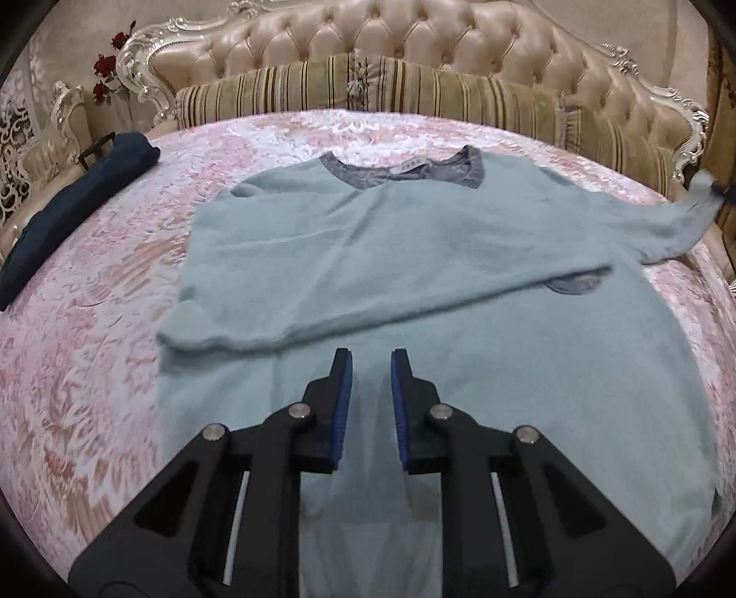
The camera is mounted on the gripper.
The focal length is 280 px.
**Question:** Please verify whether the lens is less than 170 millimetres from the spot at pixel <245, 401>. Write 1 for yes and 0 for no.
**Answer:** 1

**Question:** How far is the spot at pixel <594, 274> from where the picture was taken? Roughly is fine. Say it as you would aloud.
**Answer:** one hundred sixty-nine millimetres

**Question:** Between the spot at pixel <389, 527> and the spot at pixel <437, 493>, how far is it? Roughly is fine. Say it as you would aloud.
**Answer:** twenty-five millimetres

